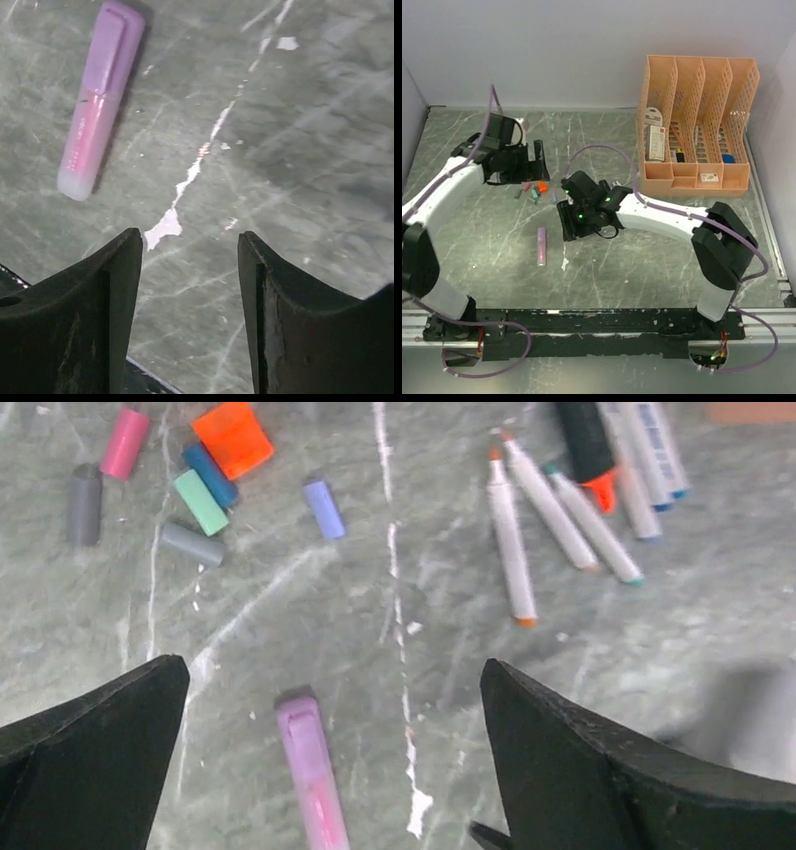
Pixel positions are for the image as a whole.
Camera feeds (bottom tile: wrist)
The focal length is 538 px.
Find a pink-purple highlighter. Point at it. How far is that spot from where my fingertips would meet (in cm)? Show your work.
Where the fingertips would meet: pixel (333, 667), depth ≈ 14.9 cm
Pink-purple highlighter: pixel (313, 783), depth ≈ 30.6 cm
Ahead = object depth - fingertip depth = 30.6 - 14.9 = 15.7 cm
Right of the fingertips ≈ -1.8 cm
Down from the fingertips ≈ 8.5 cm
Straight-line distance = √(ahead² + right² + down²) = √(15.7² + (-1.8)² + 8.5²) = 17.9 cm
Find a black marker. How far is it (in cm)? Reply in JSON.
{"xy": [580, 417], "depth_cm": 30.4}
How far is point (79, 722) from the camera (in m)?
0.094
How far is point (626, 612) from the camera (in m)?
0.374
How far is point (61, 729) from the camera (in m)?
0.090
